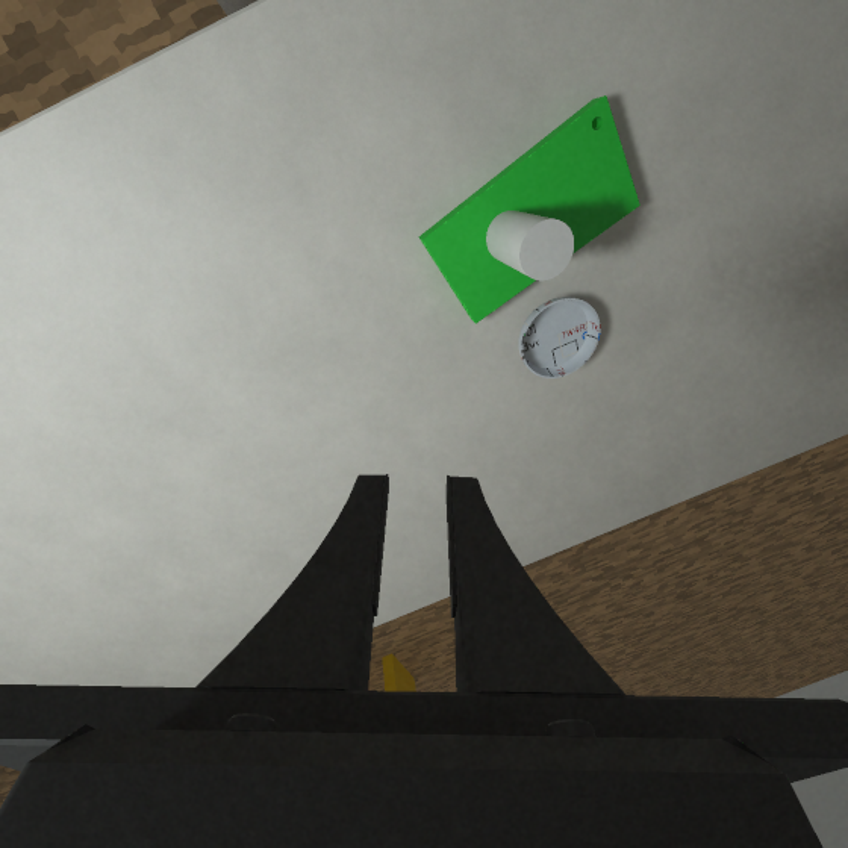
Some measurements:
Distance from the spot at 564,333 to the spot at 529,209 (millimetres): 101
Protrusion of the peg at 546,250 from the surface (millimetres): 58
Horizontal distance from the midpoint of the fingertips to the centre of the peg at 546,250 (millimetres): 97
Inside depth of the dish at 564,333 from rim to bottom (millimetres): 11
